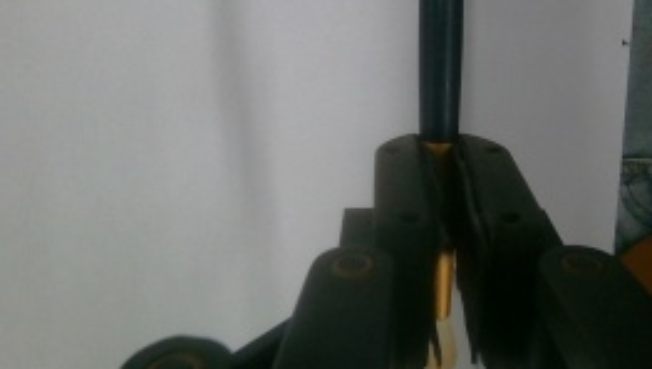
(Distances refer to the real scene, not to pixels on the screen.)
how far between the point at 472,226 and the point at 323,300 3.0 centimeters
Any idea how far the point at 281,315 is from the point at 13,273? 8.3 centimeters
Which of these two is further from the camera: the point at 472,226, the point at 226,268? the point at 226,268
Say the depth of the point at 13,273. 17.9 centimeters
